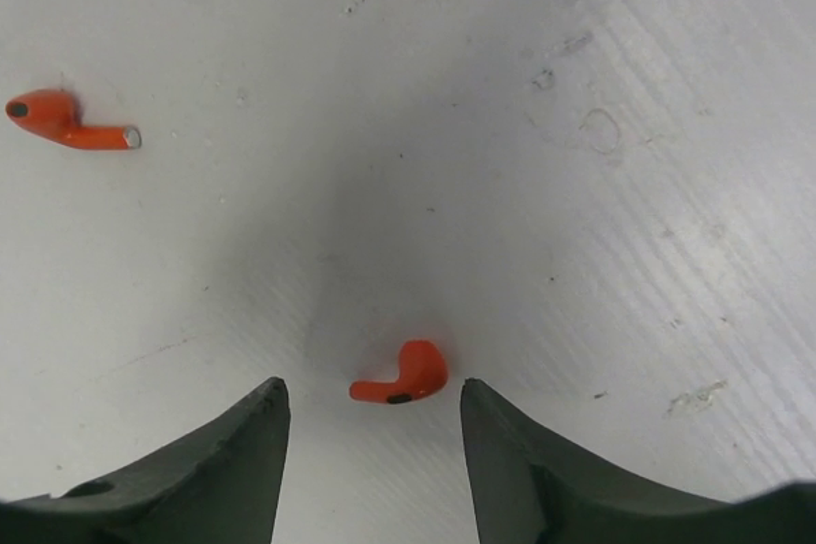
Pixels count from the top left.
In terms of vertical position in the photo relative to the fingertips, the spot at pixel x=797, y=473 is further down.
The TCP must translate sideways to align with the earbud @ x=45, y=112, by 8.8 cm left.
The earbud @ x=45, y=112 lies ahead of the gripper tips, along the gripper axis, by 5.2 cm.
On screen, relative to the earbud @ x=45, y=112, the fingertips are lower.
